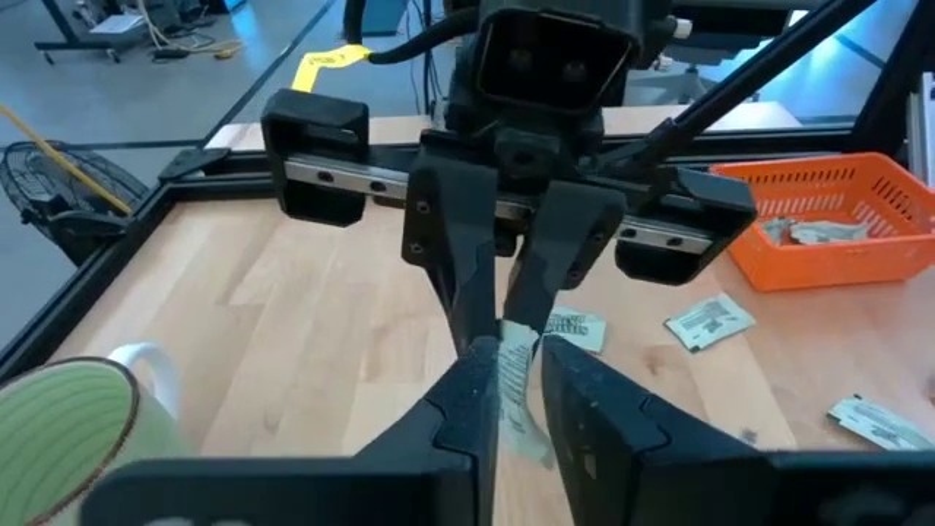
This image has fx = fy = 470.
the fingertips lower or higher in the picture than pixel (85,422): higher
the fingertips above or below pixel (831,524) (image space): above
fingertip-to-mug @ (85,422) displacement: 21.0 centimetres left, 10.2 centimetres down, 10.2 centimetres forward
